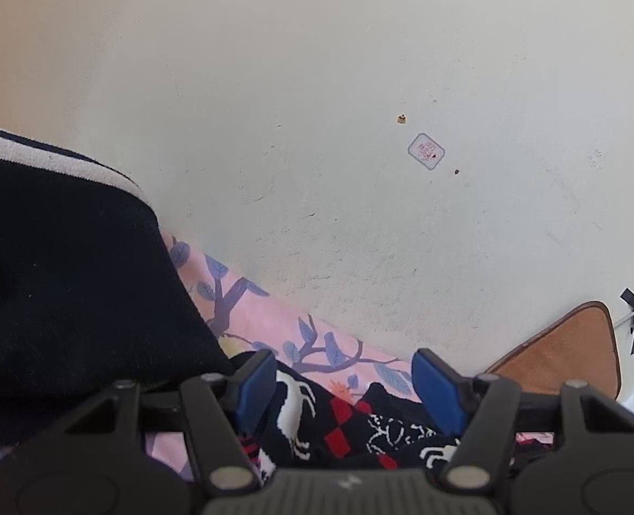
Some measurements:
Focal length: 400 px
Q1. How much distance separates the camera from the cream wall near x=339, y=56? Measure in mm.
A1. About 306 mm

Q2. How much distance separates the camera from the brown cushion near x=570, y=358? Measure in mm.
A2. About 492 mm

Q3. How much distance separates the camera from the surface at x=163, y=95? Measure in mm.
A3. About 303 mm

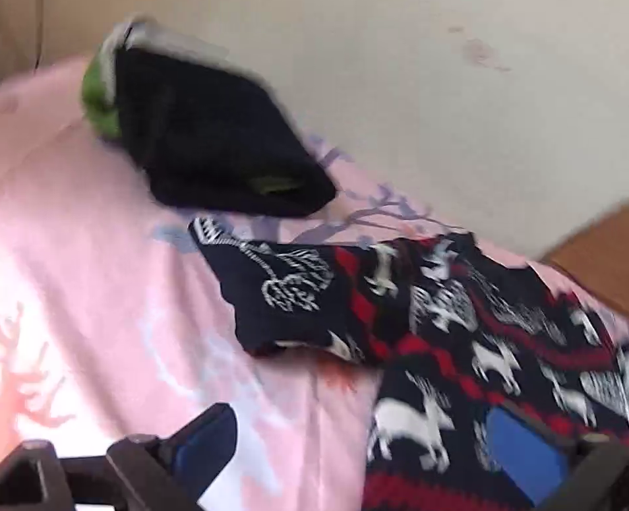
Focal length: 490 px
Q4. How much distance separates the camera from the pink bedsheet near x=47, y=266? Measure in mm.
A4. About 266 mm

Q5. How much distance separates the camera from the surface at x=519, y=283? Measure in mm.
A5. About 559 mm

Q6. How much distance separates the camera from the surface at x=194, y=197? Measure in mm.
A6. About 365 mm

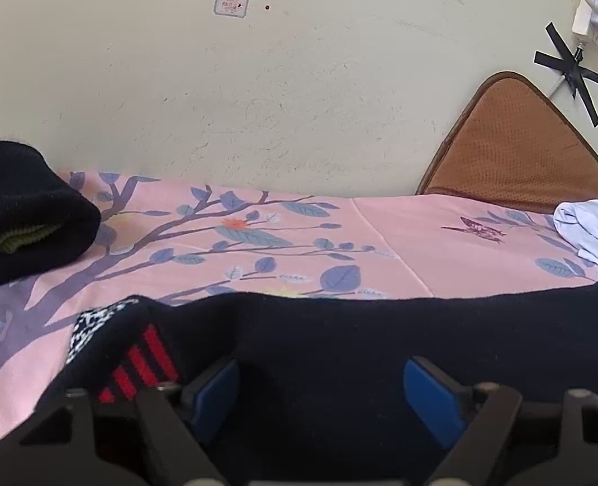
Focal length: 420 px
Q7. How much distance separates the camera from the surface at x=508, y=121? Measure in mm.
A7. About 491 mm

Q8. How much distance separates the camera from the surface at x=516, y=24? Measure in mm.
A8. About 444 mm

Q9. How much distance separates the camera from the brown cushion near x=512, y=147? Measure in mm.
A9. About 506 mm

